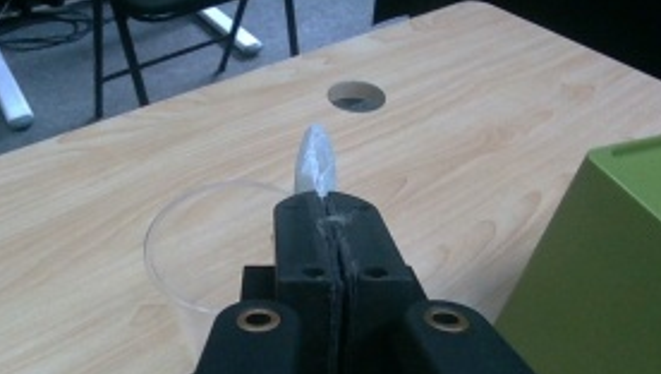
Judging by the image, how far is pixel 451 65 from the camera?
0.506m

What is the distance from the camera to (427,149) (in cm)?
40.8

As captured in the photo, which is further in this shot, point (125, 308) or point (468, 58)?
point (468, 58)

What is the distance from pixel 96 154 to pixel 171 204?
0.203 m

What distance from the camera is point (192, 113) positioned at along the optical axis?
0.425 metres

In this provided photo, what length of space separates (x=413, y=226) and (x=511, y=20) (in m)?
0.341

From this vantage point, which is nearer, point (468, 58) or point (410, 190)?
point (410, 190)

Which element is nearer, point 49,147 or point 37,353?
point 37,353

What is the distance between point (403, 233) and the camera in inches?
13.37

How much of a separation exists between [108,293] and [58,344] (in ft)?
0.128

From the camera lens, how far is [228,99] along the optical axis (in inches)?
17.47

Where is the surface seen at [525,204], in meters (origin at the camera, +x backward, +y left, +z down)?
(-0.368, -0.131, 0.013)

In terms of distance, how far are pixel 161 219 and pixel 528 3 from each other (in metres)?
1.092

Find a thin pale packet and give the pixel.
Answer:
(312, 161)

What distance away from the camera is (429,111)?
1.469 ft

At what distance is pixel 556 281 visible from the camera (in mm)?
223

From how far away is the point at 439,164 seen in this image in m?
0.396

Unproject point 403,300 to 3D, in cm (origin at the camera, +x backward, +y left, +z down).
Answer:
(-8.2, -1.1, 1.8)

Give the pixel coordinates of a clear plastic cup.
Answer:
[214, 248]
